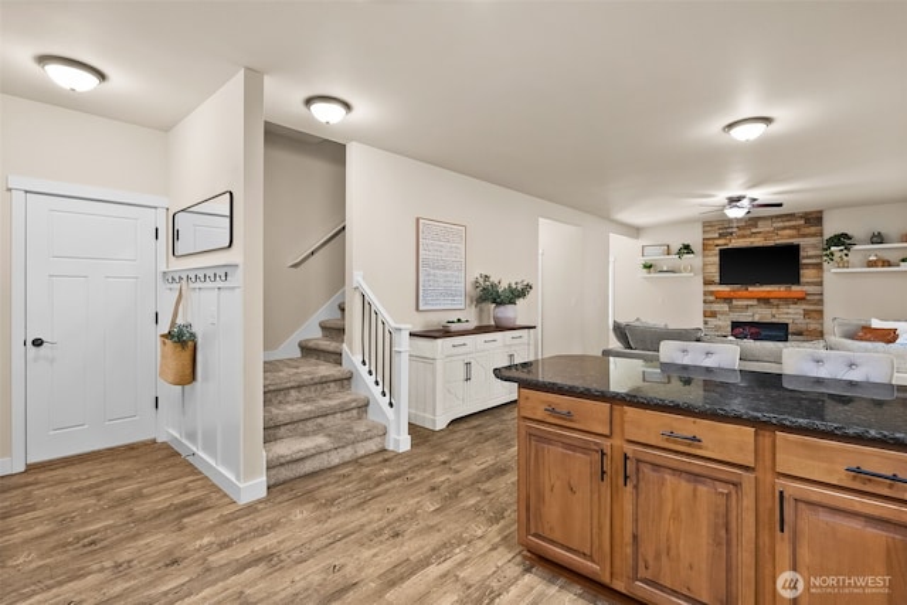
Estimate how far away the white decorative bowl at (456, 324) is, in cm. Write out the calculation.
Edge pixels: (442, 326), (473, 323)
Real size ≈ 32.3 cm
Apparent size = sqrt((473 - 442)^2 + (326 - 323)^2) = 31 px
Focal length ≈ 450 px
Distance = focal length * real size / apparent size = 450 * 32.3 / 31 = 468.9 cm
